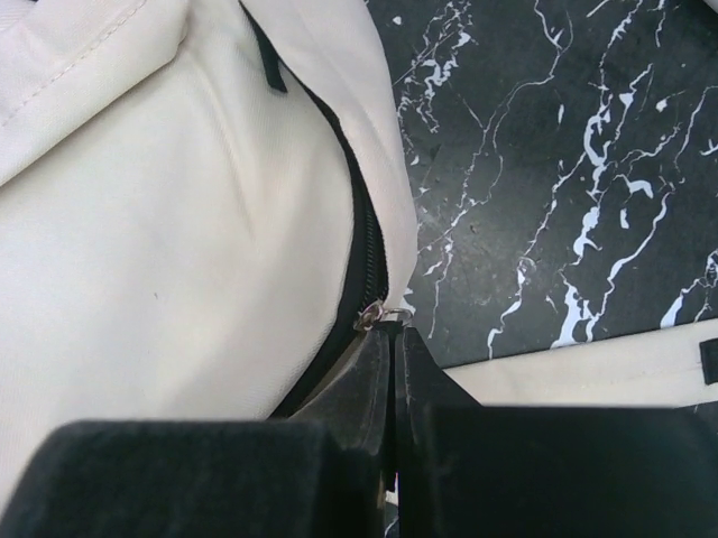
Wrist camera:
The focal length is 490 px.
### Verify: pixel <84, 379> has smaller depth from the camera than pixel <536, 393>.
yes

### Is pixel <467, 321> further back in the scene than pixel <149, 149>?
yes

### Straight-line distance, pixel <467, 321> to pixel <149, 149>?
roughly 6.9 inches

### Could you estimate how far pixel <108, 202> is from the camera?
roughly 8.5 inches

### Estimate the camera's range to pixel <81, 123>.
roughly 8.6 inches

